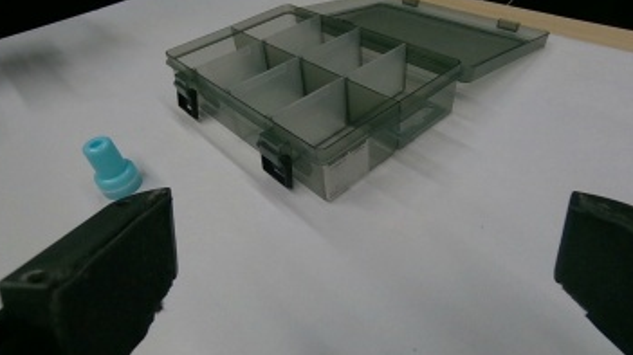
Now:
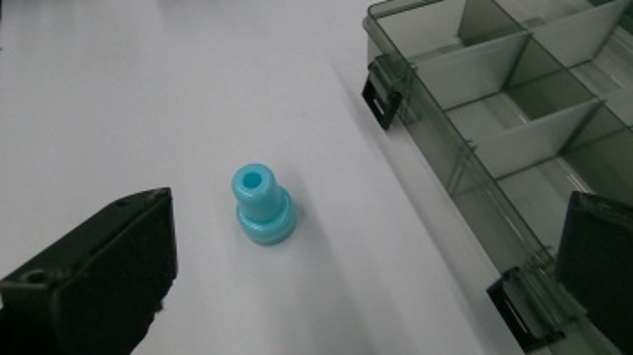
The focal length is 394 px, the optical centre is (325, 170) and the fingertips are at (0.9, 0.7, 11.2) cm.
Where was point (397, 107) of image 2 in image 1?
[196, 100]
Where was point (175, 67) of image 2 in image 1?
[41, 129]
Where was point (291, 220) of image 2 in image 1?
[135, 175]
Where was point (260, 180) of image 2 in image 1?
[103, 146]
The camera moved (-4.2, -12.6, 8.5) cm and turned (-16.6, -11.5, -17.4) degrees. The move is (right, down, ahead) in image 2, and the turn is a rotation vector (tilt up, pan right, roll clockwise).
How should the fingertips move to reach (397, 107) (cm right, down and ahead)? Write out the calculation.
Match in image 1: (196, 100)
Lens distortion: small
Corrected for the turn = (196, 100) rotated by (16.6, 11.5, 17.4) degrees = (316, -48)
Disparity in y = -48 - 107 = -155 px
Pixels from centre = -48 - 170 = -218 px
Depth = (focal length * move down - pixels from centre * move ahead) / disparity = (394 * (-12.6) - (-218) * 8.5) / (-155) = (-4964.4 - (-1853)) / (-155) = -3111.4 / (-155) = 20.1 cm
Right of the camera = (x - centre x) * depth / focal length = (397 - 325) * 20.1 / 394 = 3.7 cm
Down from the camera = (y - centre y) * depth / focal length = (107 - 170) * 20.1 / 394 = -3.2 cm
Offset = (right, down, depth) - fingertips = (3.7, -3.2, 20.1) - (0.9, 0.7, 11.2) = (2.8, -3.9, 8.9) cm
Between the fingers? no
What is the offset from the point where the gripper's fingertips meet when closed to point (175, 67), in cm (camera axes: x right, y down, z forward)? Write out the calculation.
Match in image 1: (41, 129)
Lens distortion: small
Corrected for the turn = (41, 129) rotated by (16.6, 11.5, 17.4) degrees = (166, -54)
Disparity in y = -54 - 67 = -121 px
Pixels from centre = -54 - 170 = -224 px
Depth = (focal length * move down - pixels from centre * move ahead) / disparity = (394 * (-12.6) - (-224) * 8.5) / (-121) = (-4964.4 - (-1904)) / (-121) = -3060.4 / (-121) = 25.3 cm
Right of the camera = (x - centre x) * depth / focal length = (175 - 325) * 25.3 / 394 = -9.6 cm
Down from the camera = (y - centre y) * depth / focal length = (67 - 170) * 25.3 / 394 = -6.6 cm
Offset = (right, down, depth) - fingertips = (-9.6, -6.6, 25.3) - (0.9, 0.7, 11.2) = (-10.5, -7.3, 14.1) cm
Between the fingers? no
